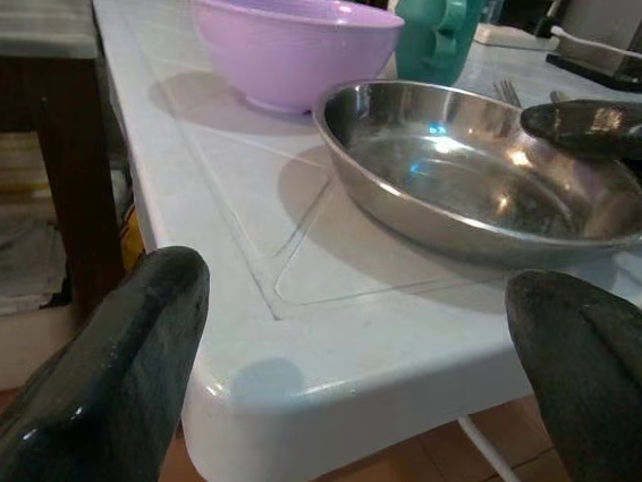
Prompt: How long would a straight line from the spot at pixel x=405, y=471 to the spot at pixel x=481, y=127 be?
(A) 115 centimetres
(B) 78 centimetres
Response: (B)

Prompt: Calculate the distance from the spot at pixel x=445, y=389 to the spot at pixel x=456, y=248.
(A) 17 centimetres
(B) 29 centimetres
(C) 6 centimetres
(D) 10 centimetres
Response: (C)

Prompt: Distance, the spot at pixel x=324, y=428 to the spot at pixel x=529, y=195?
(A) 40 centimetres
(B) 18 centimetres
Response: (B)

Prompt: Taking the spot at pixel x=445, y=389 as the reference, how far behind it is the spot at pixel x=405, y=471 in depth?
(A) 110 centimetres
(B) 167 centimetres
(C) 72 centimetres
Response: (C)

